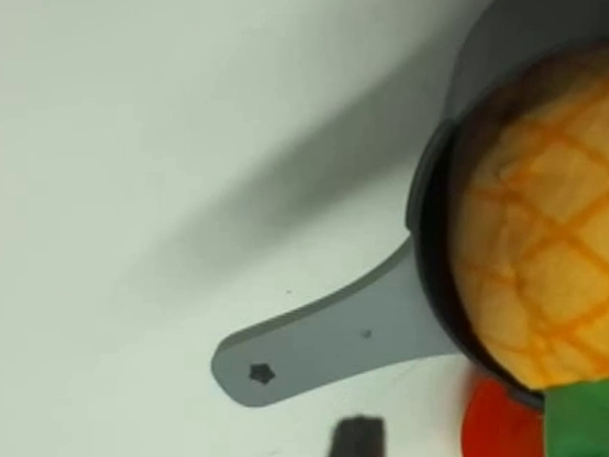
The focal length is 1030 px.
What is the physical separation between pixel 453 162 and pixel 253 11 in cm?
9.9

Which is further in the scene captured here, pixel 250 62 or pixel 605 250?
pixel 250 62

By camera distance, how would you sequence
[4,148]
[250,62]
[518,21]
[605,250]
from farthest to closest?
1. [4,148]
2. [250,62]
3. [518,21]
4. [605,250]

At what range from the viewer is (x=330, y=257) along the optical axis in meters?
0.354

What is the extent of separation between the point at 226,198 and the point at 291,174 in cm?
2.3

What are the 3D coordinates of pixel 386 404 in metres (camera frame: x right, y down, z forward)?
(0.030, 0.064, 0.376)

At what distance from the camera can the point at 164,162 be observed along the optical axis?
34.7 cm

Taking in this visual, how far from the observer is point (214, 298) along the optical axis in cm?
36.7

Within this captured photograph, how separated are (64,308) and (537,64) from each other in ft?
0.671

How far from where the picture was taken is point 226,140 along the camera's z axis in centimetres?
34.1

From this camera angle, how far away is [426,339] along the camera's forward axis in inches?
10.99

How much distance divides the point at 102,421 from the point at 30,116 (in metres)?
0.118

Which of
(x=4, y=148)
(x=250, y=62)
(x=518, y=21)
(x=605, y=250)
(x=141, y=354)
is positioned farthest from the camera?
(x=141, y=354)

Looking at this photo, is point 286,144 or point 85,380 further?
point 85,380

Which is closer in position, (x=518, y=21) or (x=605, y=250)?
(x=605, y=250)

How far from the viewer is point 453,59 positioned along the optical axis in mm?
320

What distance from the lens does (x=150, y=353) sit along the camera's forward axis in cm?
38.0

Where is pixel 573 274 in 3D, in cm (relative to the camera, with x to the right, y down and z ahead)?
(6.1, 1.0, 23.0)

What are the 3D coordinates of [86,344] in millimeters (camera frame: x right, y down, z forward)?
(-76, 42, 381)

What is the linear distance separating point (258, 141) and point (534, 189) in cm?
12.6

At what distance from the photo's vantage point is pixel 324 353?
0.293 metres

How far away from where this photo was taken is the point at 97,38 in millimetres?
333

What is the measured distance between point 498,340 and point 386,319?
40mm
